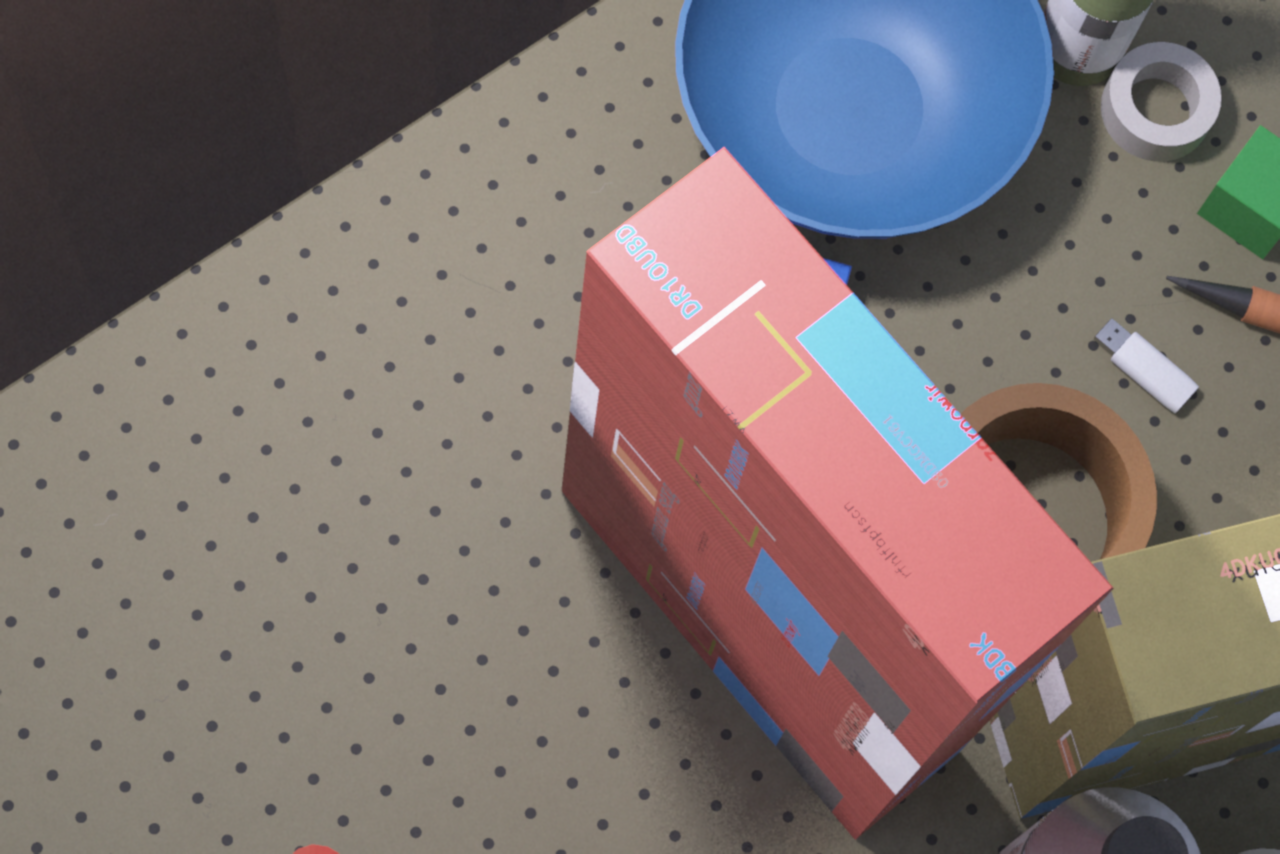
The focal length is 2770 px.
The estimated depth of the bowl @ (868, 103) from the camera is 1.28 meters.
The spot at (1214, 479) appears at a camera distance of 1.24 meters.
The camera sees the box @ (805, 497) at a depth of 0.91 meters.
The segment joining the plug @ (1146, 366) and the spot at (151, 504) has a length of 0.45 meters.
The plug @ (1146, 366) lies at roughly 1.25 meters from the camera.
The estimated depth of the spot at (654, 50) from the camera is 1.29 meters.
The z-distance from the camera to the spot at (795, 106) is 1.28 meters.
